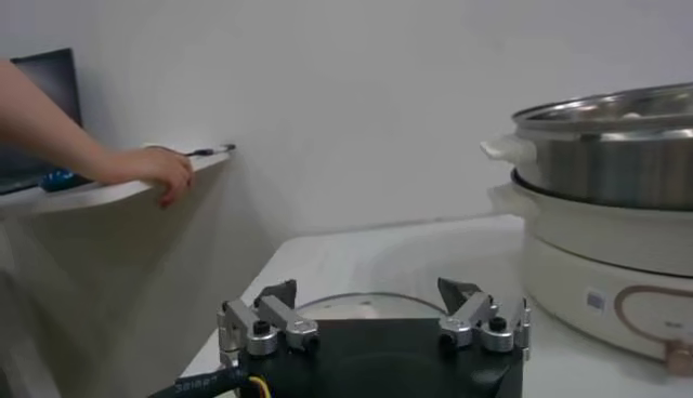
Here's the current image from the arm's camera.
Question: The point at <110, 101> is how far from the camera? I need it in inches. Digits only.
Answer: 29

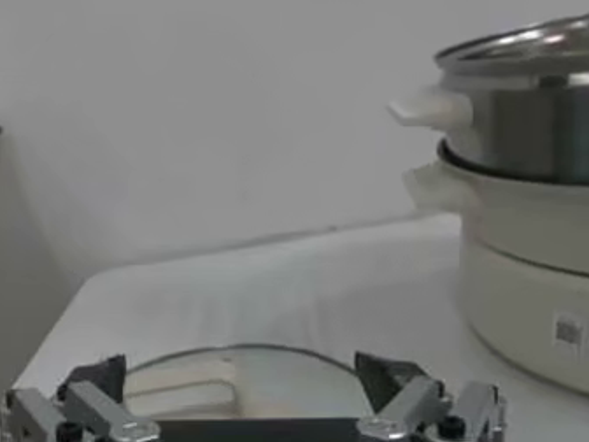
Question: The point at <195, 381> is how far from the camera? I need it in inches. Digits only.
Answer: 14

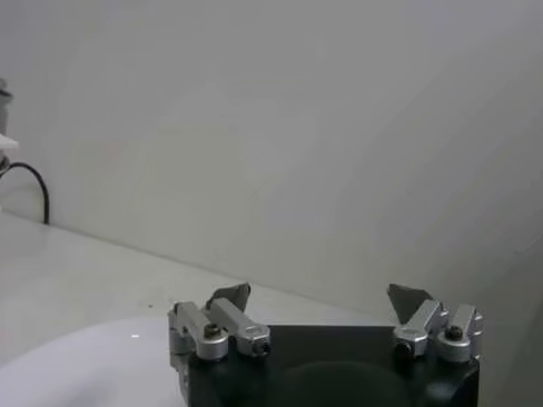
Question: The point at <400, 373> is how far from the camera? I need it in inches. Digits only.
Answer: 5

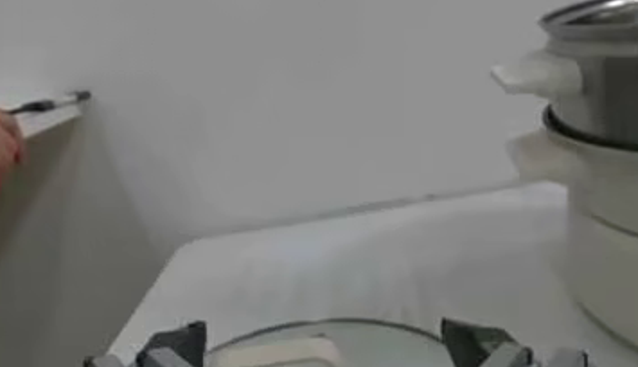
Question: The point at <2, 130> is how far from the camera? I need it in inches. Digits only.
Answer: 21

